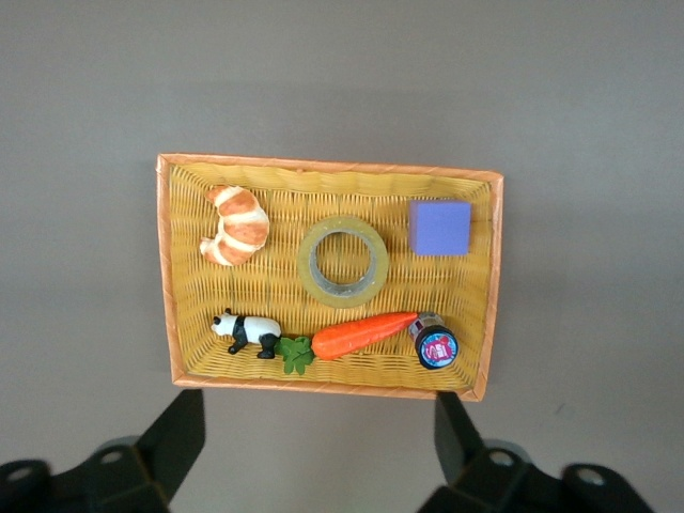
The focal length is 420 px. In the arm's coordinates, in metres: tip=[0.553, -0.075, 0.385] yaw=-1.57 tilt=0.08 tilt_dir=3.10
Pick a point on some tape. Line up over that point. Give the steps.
Tape: pixel (343, 260)
Going straight down, the gripper lands at: (338, 259)
Offset right in the image ≈ 0.006 m
Offset up in the image ≈ -0.002 m
Image right, in the arm's axes = (cos(yaw), sin(yaw)) = (cos(-1.57), sin(-1.57)) = (0.001, -1.000)
Image up, in the arm's axes = (-sin(yaw), cos(yaw)) = (1.000, 0.001)
Move = offset right × image right + offset up × image up = 0.006 × (0.001, -1.000) + (-0.002) × (1.000, 0.001) = (-0.002, -0.006) m
Target = tip + move = (0.553, -0.075) + (-0.002, -0.006) = (0.551, -0.081) m
Length of the move = √((-0.002)² + (-0.006)²) = 0.006 m
Lined up before the move (within 0.02 m)? 0.006 < 0.02, so yes
